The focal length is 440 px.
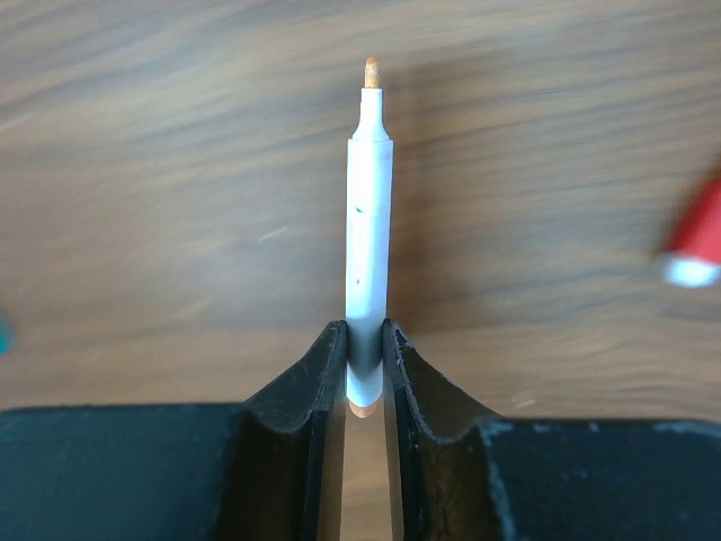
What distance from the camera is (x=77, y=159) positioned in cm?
16.8

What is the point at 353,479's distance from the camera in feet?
0.69

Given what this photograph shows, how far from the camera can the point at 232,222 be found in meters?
0.17

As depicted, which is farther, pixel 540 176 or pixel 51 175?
pixel 51 175

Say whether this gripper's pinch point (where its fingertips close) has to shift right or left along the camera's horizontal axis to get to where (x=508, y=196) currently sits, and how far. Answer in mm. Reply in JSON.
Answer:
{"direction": "right", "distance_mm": 48}

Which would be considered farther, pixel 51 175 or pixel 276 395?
pixel 51 175

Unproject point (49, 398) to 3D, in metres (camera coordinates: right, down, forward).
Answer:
(-0.162, 0.061, 0.221)

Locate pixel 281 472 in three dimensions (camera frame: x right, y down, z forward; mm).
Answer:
(-10, 22, 50)

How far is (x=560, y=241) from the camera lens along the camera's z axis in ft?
0.50

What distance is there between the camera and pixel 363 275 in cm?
13.2

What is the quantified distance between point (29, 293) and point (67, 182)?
61 mm

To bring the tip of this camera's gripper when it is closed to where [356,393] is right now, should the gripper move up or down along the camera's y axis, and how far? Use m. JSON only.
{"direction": "down", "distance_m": 0.021}

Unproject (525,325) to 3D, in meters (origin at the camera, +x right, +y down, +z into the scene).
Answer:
(0.059, 0.018, 0.166)

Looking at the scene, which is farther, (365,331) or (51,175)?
(51,175)

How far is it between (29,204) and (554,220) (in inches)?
8.05

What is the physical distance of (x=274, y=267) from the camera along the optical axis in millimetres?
173

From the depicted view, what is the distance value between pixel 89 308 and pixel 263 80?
5.05 inches

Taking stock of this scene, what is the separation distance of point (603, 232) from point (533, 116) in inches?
1.81

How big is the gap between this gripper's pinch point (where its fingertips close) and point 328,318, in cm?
3.2

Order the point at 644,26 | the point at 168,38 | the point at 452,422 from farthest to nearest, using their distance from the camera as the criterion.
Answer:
the point at 168,38
the point at 644,26
the point at 452,422

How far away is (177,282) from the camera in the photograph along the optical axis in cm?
18.2

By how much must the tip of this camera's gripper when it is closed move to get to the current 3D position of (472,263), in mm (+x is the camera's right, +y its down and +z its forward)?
(39, -23, 11)

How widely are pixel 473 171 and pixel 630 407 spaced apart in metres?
0.11

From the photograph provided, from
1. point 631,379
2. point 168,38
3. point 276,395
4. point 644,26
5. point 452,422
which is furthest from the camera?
point 631,379

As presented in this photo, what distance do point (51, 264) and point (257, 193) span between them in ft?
0.34

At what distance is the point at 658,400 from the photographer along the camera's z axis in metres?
0.17

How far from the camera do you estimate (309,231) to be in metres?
0.17
